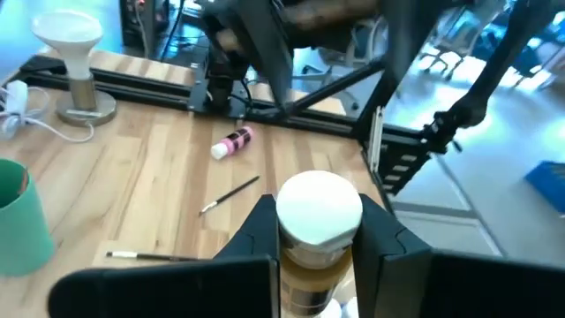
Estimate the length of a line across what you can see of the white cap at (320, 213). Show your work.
Real size ≈ 3.2 cm
Opposite edges: (312, 170), (330, 265)
Apparent size = √((330 - 312)² + (265 - 170)²) = 97 px
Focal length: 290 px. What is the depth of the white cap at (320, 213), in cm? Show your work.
Depth = focal length × real size / apparent size = 290 × 3.2 / 97 = 9.6 cm
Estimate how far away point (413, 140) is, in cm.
78.0
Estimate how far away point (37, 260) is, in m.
0.34
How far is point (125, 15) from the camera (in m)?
2.06
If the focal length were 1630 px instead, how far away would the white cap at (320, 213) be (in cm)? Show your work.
Depth = focal length × real size / apparent size = 1630 × 3.2 / 97 = 53.8 cm
